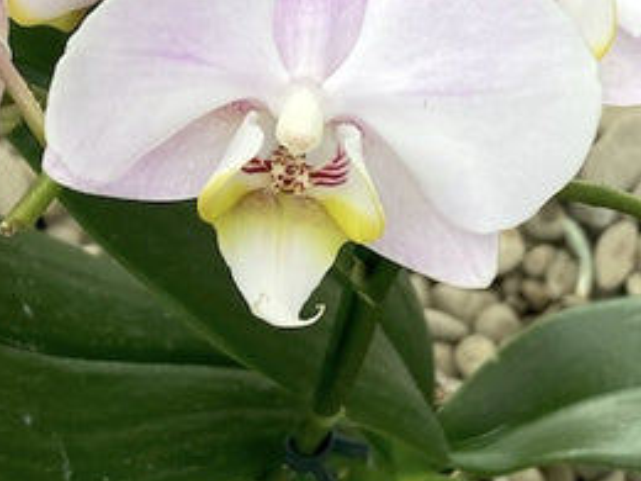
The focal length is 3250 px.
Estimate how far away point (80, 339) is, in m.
0.834
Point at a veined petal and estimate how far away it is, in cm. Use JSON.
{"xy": [469, 80], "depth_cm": 61.9}
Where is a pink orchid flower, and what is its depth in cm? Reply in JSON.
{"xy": [331, 87], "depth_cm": 63.2}
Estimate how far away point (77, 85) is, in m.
0.609
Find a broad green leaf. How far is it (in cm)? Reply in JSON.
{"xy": [16, 363], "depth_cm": 80.5}
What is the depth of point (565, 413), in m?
0.877
